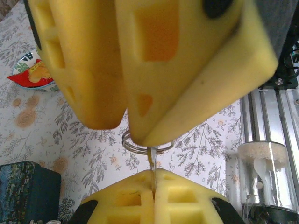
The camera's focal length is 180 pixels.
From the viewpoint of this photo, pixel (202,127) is 13 inches away.
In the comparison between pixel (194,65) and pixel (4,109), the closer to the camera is pixel (194,65).
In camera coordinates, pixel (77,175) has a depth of 12 inches.
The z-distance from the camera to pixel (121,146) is 13 inches.
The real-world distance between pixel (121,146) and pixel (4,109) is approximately 11 inches.
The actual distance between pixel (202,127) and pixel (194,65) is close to 12 inches.
